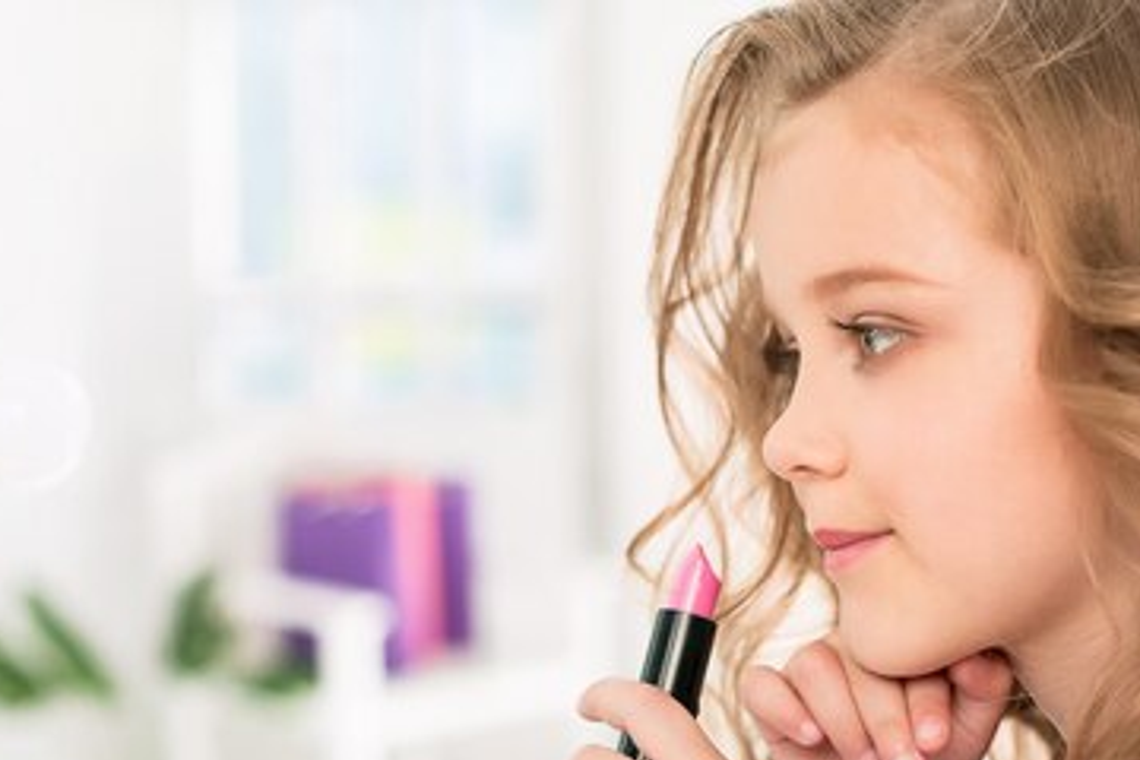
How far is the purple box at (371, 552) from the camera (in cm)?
301.0
